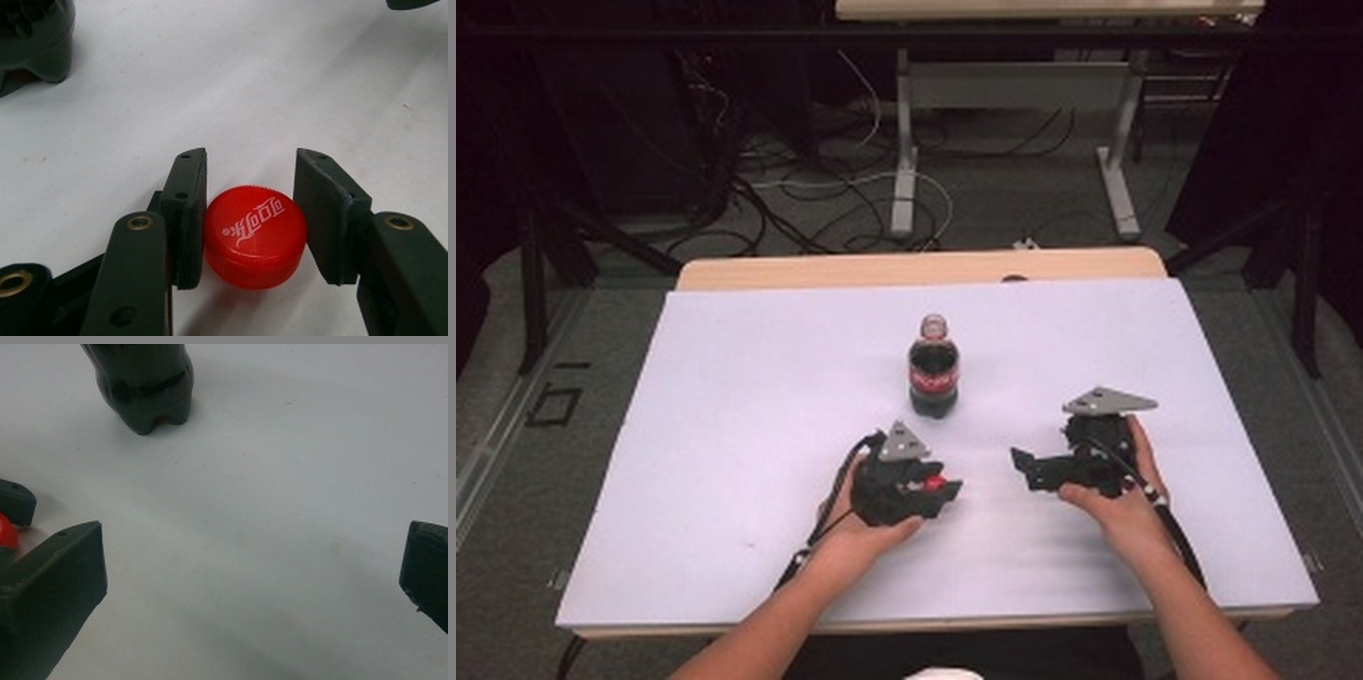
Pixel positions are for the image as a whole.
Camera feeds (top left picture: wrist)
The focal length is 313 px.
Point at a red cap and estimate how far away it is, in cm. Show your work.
Position in the image: (255, 235)
Edges: (255, 185), (255, 289)
Apparent span = 289 - 185 = 104 px
Physical span ≈ 2.8 cm
Depth = focal length · physical span / apparent span = 313 · 2.8 / 104 = 8.4 cm
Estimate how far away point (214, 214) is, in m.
0.084
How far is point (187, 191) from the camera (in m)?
0.079
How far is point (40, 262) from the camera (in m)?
0.100
